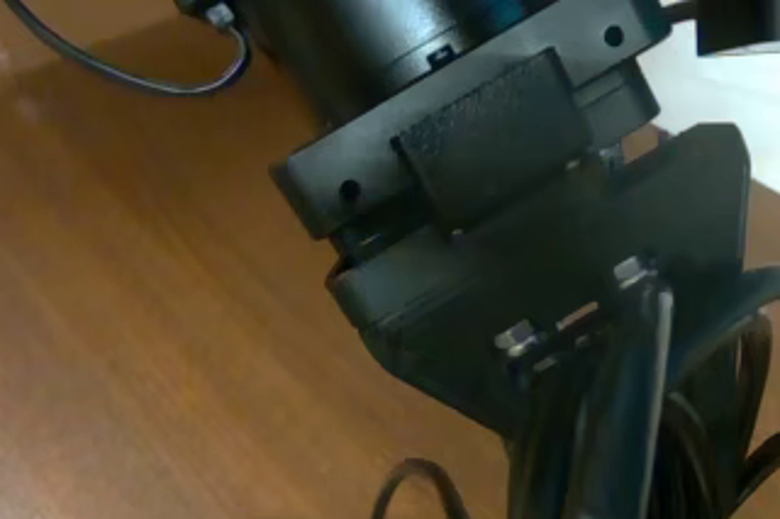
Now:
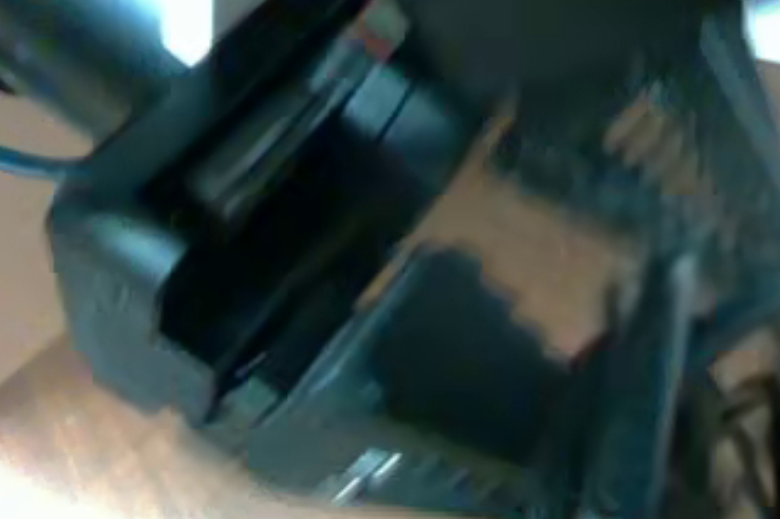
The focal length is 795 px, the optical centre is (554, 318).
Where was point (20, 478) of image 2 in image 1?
out of view
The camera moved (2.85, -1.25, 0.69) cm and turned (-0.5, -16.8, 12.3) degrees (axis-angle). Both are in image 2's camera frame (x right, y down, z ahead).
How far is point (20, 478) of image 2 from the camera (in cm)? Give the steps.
Same point in image 1: out of view, so can't triangulate
Estimated depth ~ 72.7 cm
